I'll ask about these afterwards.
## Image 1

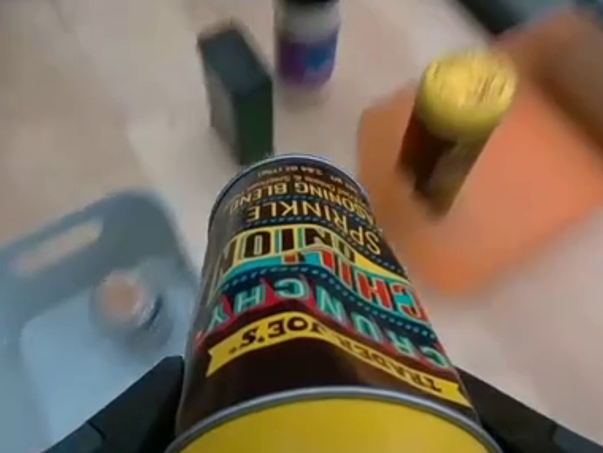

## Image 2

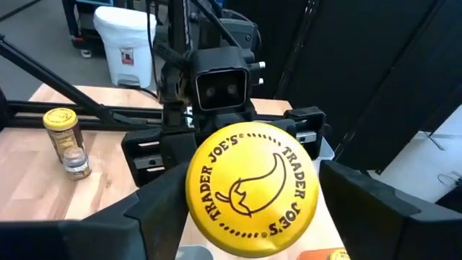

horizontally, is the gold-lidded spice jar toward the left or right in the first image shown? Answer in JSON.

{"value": "right"}

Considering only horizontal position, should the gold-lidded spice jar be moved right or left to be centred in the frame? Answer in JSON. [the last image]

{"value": "right"}

